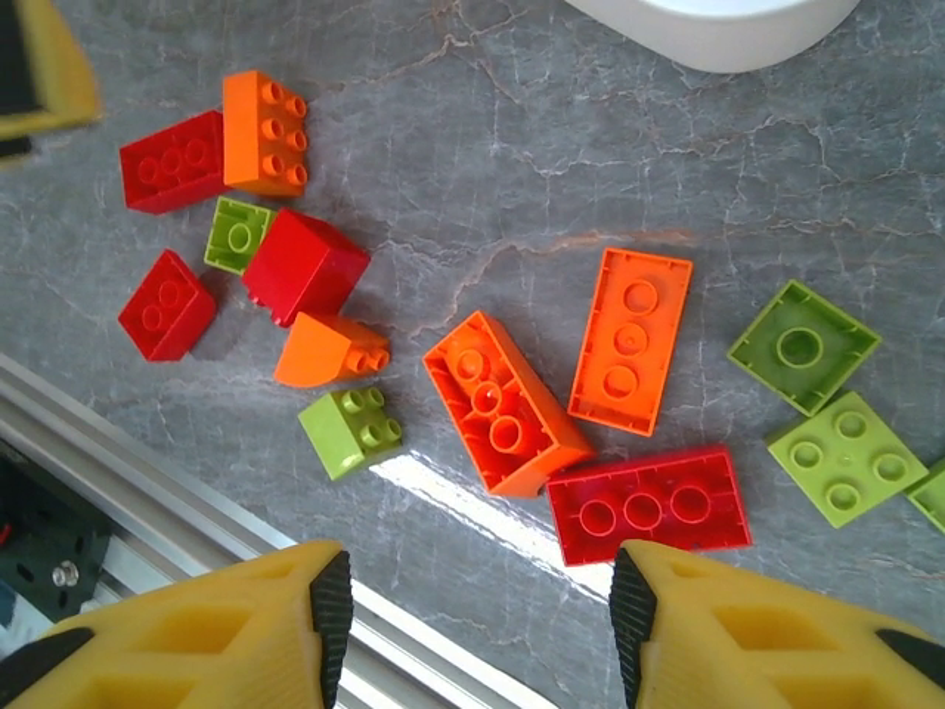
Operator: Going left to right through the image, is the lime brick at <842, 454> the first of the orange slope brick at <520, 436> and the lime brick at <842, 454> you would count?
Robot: no
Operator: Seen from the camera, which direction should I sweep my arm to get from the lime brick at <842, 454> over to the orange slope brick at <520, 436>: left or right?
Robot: left
